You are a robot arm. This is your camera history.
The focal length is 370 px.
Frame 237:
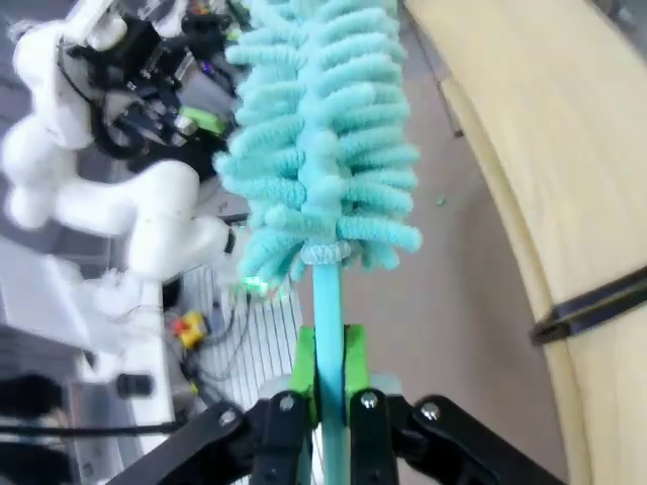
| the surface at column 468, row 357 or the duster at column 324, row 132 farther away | The surface at column 468, row 357 |
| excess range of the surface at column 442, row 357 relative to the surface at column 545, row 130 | 31 centimetres |
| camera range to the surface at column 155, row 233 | 66 centimetres |
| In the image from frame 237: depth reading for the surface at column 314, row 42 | 11 centimetres |
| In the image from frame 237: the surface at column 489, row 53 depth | 30 centimetres |
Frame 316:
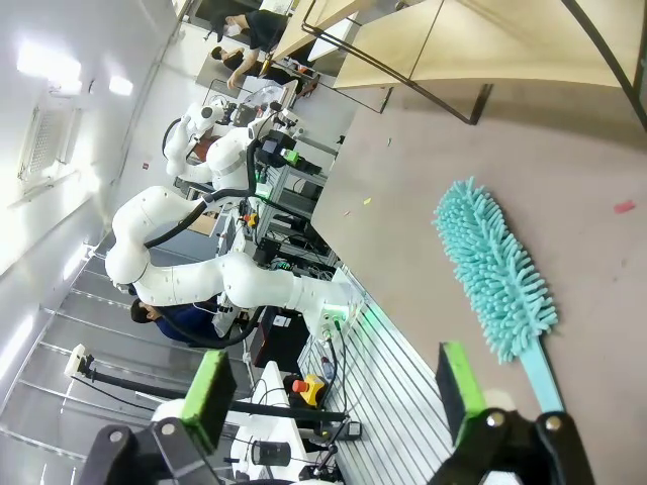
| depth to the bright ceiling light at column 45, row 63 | 200 centimetres |
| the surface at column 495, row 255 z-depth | 48 centimetres |
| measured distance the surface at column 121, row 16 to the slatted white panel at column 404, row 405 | 439 centimetres |
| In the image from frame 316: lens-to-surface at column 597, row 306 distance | 34 centimetres |
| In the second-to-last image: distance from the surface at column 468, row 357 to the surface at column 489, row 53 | 46 centimetres |
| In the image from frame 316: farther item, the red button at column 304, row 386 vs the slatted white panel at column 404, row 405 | The red button |
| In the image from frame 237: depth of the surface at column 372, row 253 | 12 centimetres |
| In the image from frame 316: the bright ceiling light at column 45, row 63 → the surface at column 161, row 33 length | 319 centimetres |
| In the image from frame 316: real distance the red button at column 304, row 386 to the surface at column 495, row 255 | 79 centimetres |
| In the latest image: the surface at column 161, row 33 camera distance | 457 centimetres |
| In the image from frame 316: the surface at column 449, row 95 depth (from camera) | 71 centimetres |
